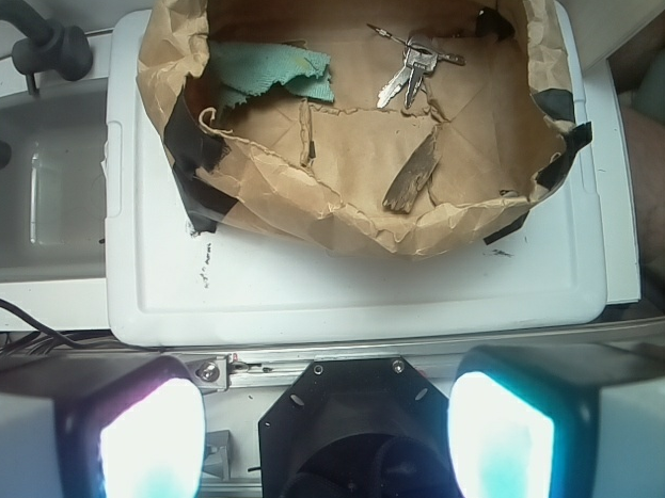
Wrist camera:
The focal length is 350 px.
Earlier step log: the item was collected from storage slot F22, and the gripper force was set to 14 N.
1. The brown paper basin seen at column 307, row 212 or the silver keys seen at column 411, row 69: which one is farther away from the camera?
The silver keys sits farther back.
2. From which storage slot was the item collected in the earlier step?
Slot F22
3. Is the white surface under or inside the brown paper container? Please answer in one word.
Under
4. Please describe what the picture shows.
A brown paper container with torn edges and black tape, holding keys, a piece of cloth and a few scraps, rests on a white surface beside a grey sink, with parts of a gripper visible at the bottom.
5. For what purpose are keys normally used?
Opening and closing locks
